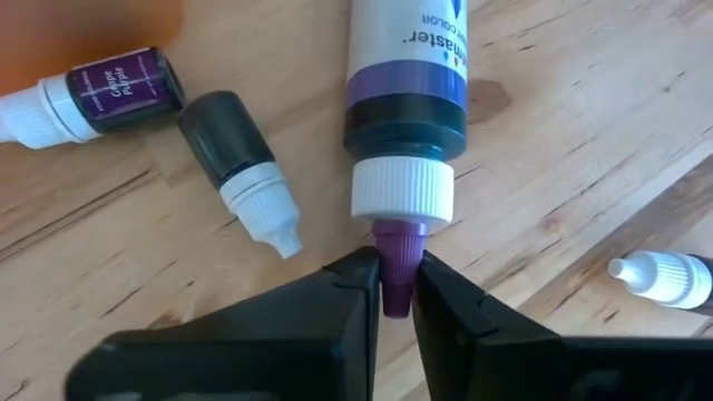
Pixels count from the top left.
> closer to camera: point (553,312) or point (580,32)?
A: point (580,32) B: point (553,312)
B: point (553,312)
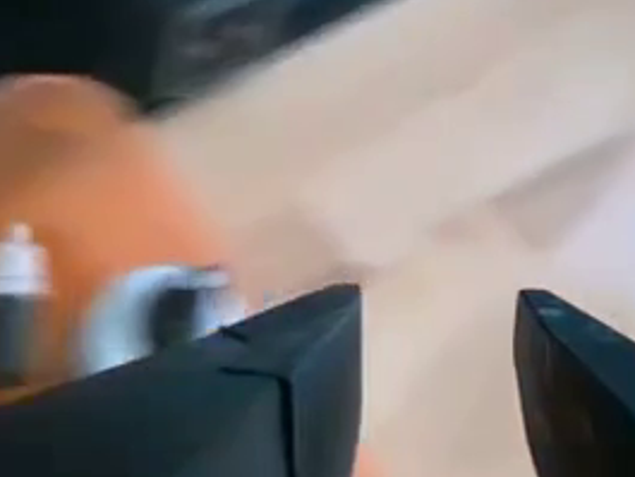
> closer to camera: point (585,296) or point (322,358)?
A: point (585,296) B: point (322,358)
B: point (322,358)
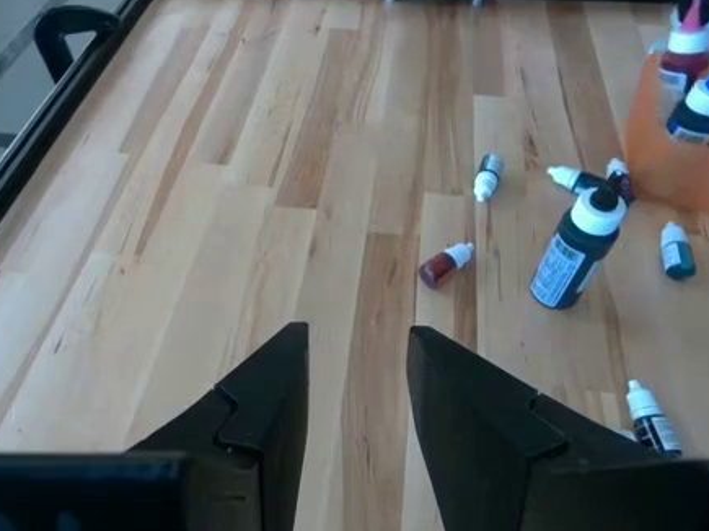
> closer to camera: point (15,111) or point (69,238)?
A: point (69,238) B: point (15,111)
A: point (69,238)
